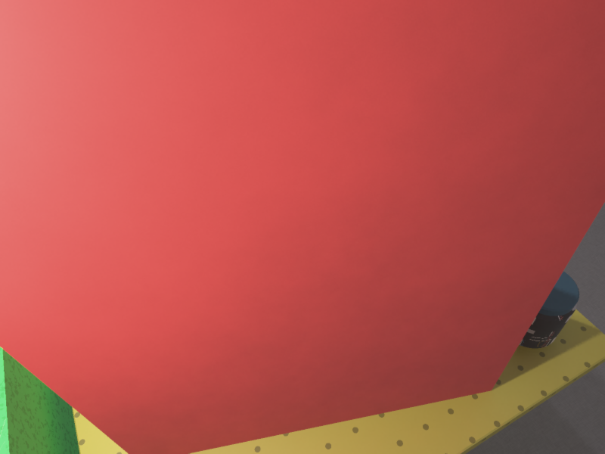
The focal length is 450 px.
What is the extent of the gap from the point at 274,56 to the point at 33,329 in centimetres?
27.3

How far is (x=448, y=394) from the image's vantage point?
0.593 meters

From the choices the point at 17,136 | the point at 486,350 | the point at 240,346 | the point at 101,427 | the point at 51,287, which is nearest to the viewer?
the point at 17,136

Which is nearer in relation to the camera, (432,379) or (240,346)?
(240,346)

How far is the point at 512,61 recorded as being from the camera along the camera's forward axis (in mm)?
240

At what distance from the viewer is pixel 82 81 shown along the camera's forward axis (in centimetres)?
20.7

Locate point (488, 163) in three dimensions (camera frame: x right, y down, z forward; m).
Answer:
(0.121, -0.041, 0.293)

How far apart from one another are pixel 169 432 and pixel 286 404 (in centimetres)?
13.9

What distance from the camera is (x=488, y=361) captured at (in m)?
0.534

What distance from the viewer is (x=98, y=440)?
0.603 metres

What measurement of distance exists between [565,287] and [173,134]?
563mm

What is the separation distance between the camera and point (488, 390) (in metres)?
0.610

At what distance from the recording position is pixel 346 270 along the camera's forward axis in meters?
0.351

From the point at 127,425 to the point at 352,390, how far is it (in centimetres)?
25.3

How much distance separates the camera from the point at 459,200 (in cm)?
31.4

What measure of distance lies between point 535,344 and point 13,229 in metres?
0.641

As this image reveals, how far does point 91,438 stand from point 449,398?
485 millimetres

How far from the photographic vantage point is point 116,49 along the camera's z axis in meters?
0.200

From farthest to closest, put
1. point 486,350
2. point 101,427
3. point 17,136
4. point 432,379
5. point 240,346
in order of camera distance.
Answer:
point 432,379 > point 486,350 > point 101,427 > point 240,346 > point 17,136

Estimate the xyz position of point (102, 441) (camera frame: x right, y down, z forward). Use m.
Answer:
(-0.267, 0.286, 0.602)

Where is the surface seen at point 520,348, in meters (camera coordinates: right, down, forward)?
(0.314, 0.175, 0.649)

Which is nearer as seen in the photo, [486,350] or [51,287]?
[51,287]

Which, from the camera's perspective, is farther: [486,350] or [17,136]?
[486,350]
